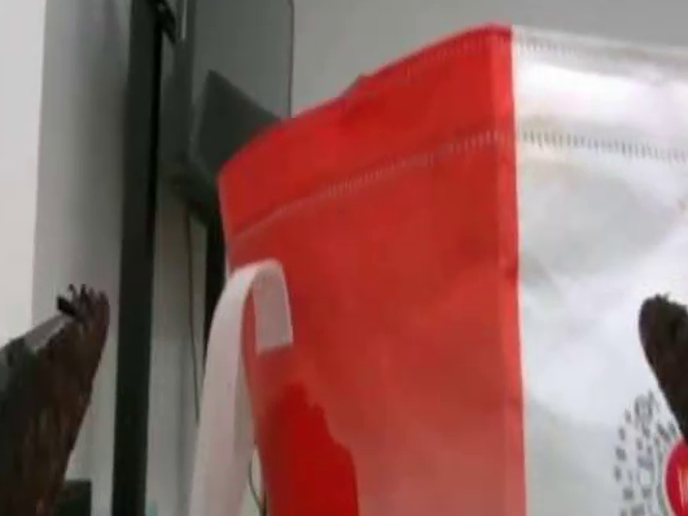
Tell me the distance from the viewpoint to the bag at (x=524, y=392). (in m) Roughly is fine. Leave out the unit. 0.16
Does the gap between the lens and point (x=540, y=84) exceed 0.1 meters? yes
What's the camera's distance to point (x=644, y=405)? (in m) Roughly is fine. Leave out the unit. 0.16
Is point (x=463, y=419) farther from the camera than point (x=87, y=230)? no
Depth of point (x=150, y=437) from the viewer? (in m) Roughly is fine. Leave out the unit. 1.04
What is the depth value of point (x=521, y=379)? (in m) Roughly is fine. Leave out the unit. 0.16
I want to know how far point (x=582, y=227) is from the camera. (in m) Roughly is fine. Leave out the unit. 0.17
